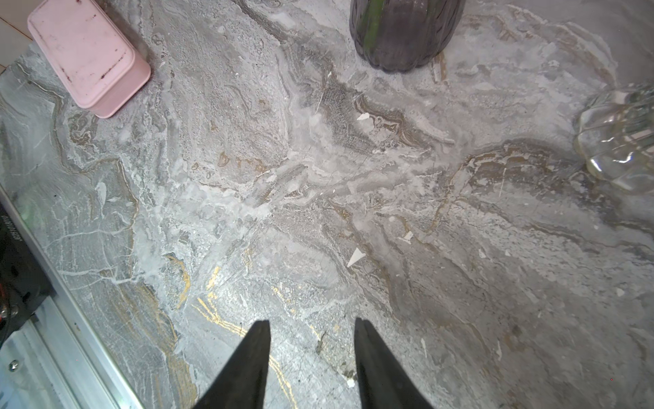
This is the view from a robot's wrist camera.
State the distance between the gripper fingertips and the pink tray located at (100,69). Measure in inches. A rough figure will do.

14 inches

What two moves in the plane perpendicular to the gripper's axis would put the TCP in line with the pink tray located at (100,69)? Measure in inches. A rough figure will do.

left by 10 inches, then up by 4 inches

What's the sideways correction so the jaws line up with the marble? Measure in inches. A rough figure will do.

left by 5 inches

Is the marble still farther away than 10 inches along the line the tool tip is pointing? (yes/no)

no

